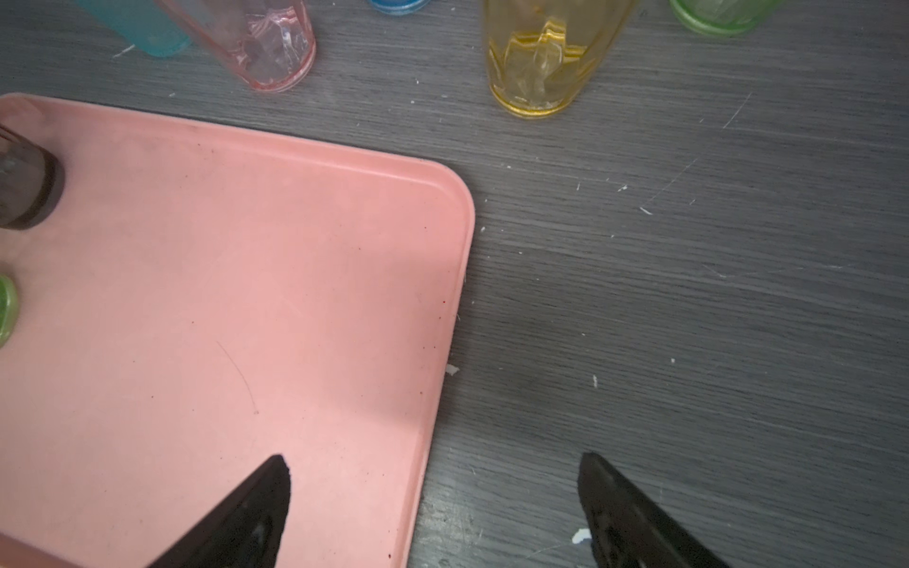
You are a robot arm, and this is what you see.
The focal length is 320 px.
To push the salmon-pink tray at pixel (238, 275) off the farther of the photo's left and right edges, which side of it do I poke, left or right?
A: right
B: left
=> B: left
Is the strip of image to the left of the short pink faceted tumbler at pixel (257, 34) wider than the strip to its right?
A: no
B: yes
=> A: no
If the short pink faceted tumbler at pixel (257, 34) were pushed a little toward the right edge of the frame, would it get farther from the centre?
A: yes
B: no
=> B: no
